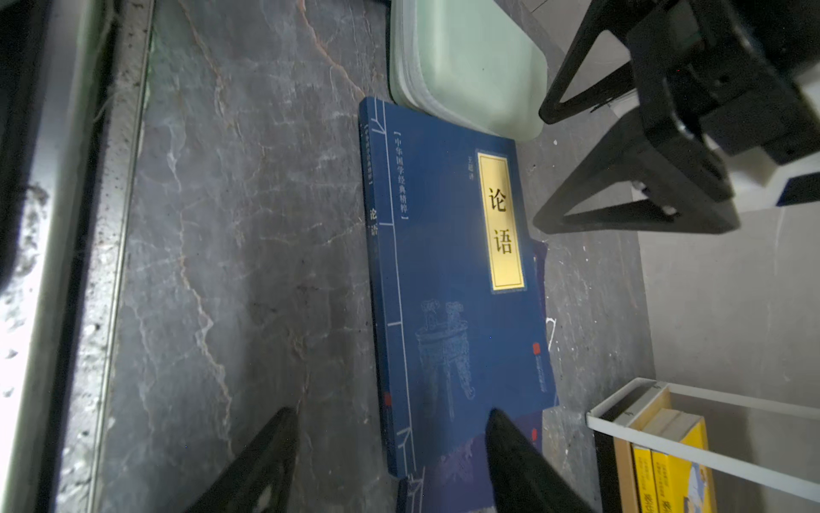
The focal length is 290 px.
Prompt: If the blue book at (462, 362) and the yellow book at (684, 485) were towed in a line straight toward the camera, would the blue book at (462, 362) be in front?
Response: Yes.

Prompt: Which direction in the camera image, left or right, would you advise sending the gripper so it ends up farther from the yellow book at (684, 485)?
Response: Left.

Prompt: If a crop box centered on the blue book at (462, 362) were slid until it was centered on the yellow book at (684, 485), would it slide left or right?
Response: Right.

Prompt: Would you agree or disagree that, from the camera's view, the blue book at (462, 362) is not on the gripper's left?
Response: Agree.

